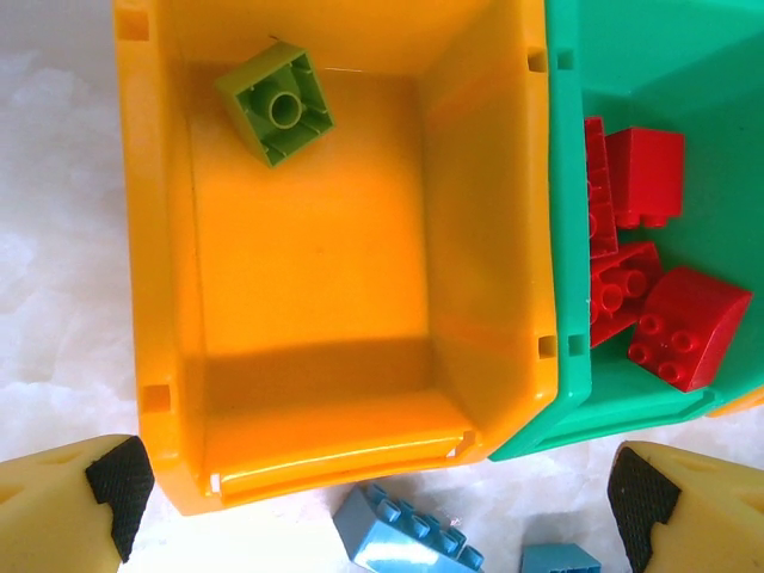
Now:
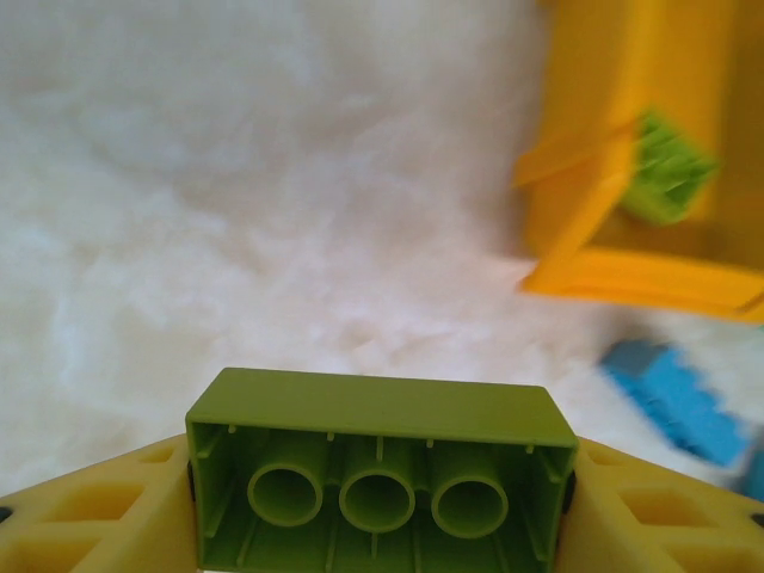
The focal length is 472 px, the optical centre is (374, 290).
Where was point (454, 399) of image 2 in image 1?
out of view
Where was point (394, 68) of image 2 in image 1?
out of view
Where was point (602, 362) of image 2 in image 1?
[337, 516]
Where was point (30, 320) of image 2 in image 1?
out of view
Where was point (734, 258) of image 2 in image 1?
[454, 380]
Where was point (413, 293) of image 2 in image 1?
hidden
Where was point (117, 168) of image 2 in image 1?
out of view
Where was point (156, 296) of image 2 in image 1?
out of view
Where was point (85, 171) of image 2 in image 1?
out of view
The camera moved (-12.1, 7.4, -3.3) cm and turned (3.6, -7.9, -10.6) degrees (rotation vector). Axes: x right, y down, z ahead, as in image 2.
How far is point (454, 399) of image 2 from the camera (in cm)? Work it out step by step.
Same point in image 1: out of view, so can't triangulate
Depth by eye ~ 8.7 cm
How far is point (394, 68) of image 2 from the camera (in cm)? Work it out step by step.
Same point in image 1: out of view, so can't triangulate
Depth by eye ~ 21.6 cm
